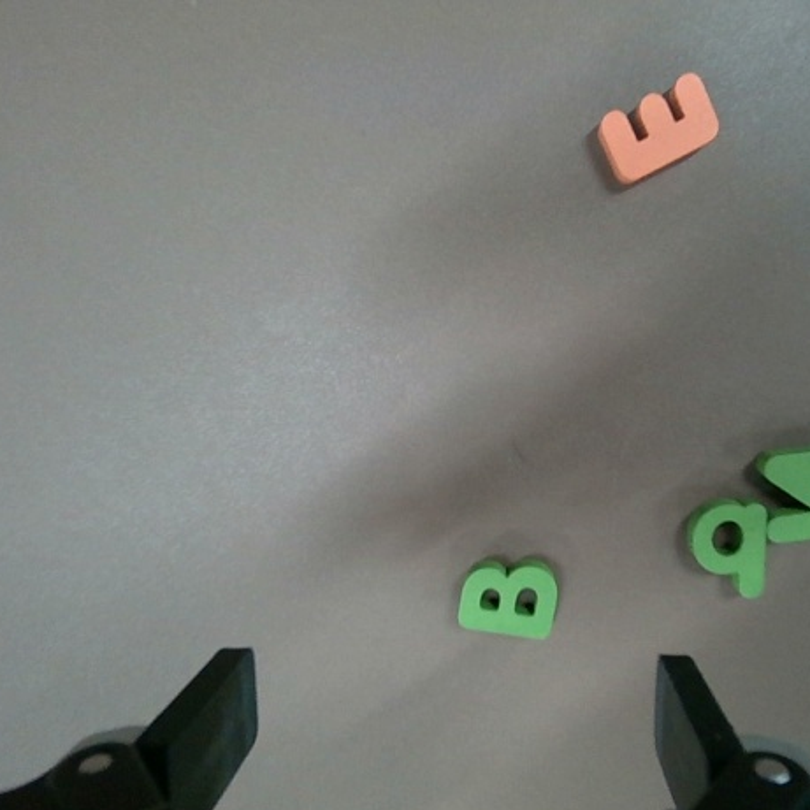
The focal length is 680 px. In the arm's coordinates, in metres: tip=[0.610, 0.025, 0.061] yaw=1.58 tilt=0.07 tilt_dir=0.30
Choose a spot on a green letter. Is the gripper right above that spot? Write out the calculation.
Green letter: pixel (496, 605)
Where the gripper would land: (464, 592)
Error right in the image: about 0.010 m
Error up in the image: about -0.007 m
Image right, in the arm's axes = (cos(yaw), sin(yaw)) = (cos(1.58), sin(1.58)) = (-0.009, 1.000)
Image up, in the arm's axes = (-sin(yaw), cos(yaw)) = (-1.000, -0.009)
Move = error right * image right + error up * image up = 0.010 * (-0.009, 1.000) + (-0.007) * (-1.000, -0.009) = (0.007, 0.010) m
Target = tip + move = (0.610, 0.025) + (0.007, 0.010) = (0.617, 0.035) m
Distance to move = sqrt(0.007^2 + 0.010^2) = 0.012 m
Lined up (within 0.02 m)? 0.012 < 0.02, so yes
